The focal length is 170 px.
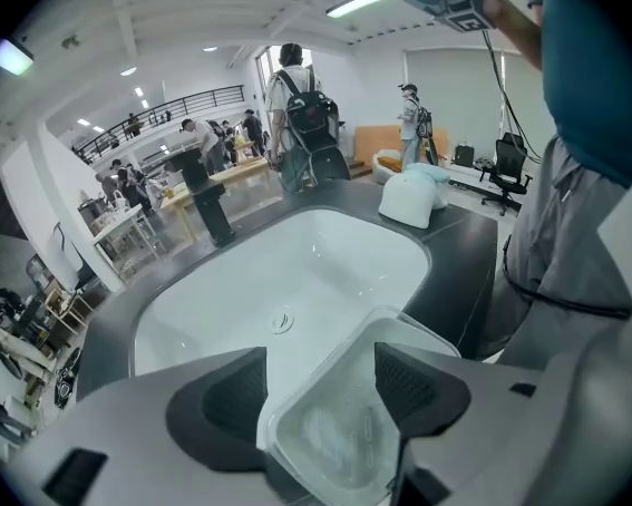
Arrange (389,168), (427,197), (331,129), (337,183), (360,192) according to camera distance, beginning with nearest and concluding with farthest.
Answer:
1. (427,197)
2. (360,192)
3. (337,183)
4. (331,129)
5. (389,168)

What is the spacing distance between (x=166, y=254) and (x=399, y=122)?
4.41m

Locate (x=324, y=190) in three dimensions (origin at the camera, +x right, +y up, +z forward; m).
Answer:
(0.025, 0.183, 0.470)

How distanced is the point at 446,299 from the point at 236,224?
420 millimetres

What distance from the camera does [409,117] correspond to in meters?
1.73

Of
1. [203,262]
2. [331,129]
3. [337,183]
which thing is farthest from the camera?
[331,129]

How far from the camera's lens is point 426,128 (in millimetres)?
1708

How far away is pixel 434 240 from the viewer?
0.23 metres

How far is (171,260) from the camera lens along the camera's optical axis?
1.023 feet

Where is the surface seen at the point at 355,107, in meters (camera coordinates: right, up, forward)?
(0.827, 3.184, 2.963)

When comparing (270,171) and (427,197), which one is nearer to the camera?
(427,197)

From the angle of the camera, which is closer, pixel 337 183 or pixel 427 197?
pixel 427 197

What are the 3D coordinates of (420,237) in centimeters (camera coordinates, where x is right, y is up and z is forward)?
(16.7, 2.5, 24.1)

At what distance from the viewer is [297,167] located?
113.9cm

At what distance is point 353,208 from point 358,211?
0.01 m

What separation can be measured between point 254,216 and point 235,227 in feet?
0.19

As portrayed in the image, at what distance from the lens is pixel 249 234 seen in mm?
324

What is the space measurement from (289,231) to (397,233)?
0.21 metres

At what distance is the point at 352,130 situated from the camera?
3.29 m

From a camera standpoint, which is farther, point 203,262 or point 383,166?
point 383,166

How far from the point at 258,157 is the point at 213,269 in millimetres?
1751

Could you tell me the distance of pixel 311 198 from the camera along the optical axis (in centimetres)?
42.9

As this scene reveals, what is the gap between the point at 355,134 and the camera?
3297mm
